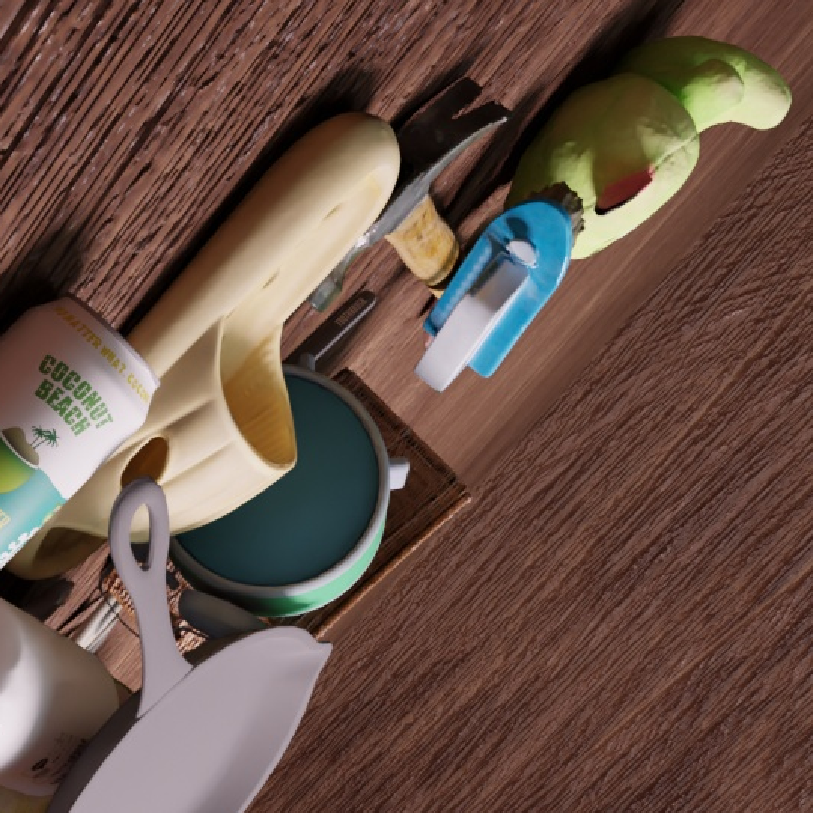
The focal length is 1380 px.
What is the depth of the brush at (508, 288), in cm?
83.0
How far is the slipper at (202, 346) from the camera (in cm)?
59.7
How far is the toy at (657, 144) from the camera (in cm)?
88.6
